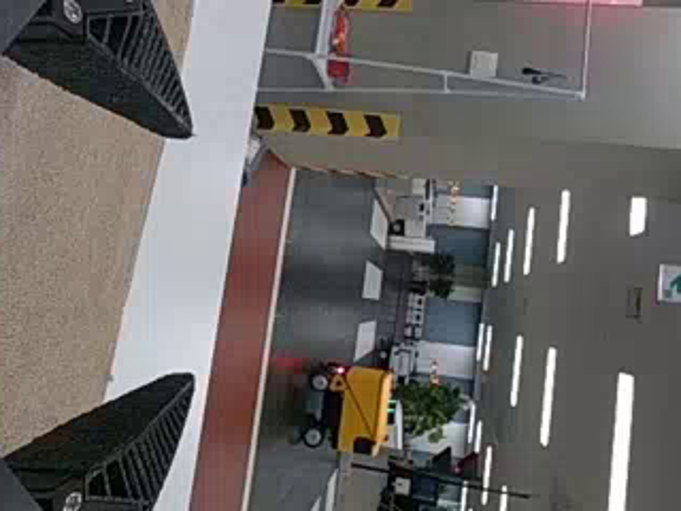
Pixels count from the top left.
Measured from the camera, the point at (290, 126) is 233.5 centimetres away.
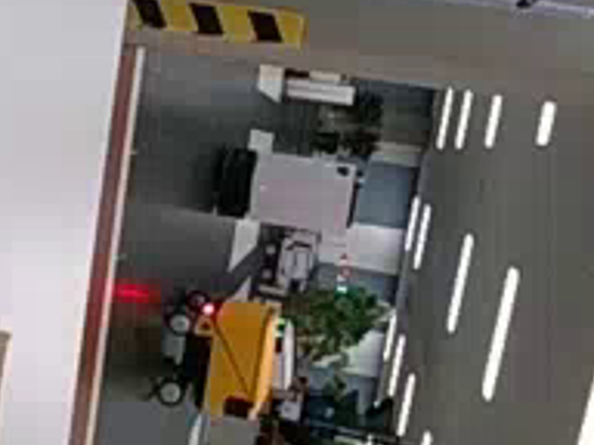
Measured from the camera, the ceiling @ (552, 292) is 536.9 centimetres away.
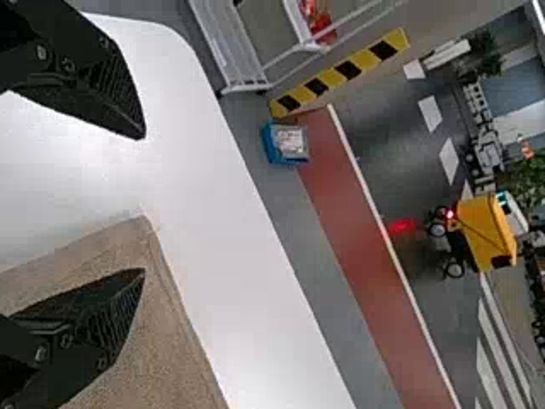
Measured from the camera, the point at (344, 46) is 178.0 centimetres away.
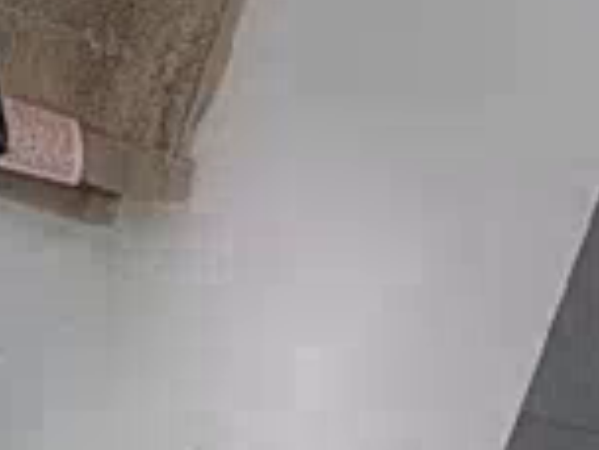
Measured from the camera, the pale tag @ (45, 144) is 25.4 centimetres away.
